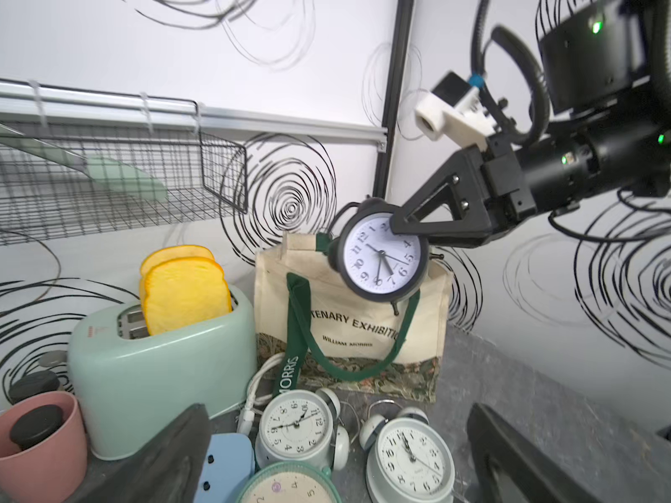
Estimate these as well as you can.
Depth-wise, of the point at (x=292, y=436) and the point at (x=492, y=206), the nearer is the point at (x=492, y=206).
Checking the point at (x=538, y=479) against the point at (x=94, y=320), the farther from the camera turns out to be the point at (x=94, y=320).
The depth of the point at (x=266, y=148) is 60 centimetres.
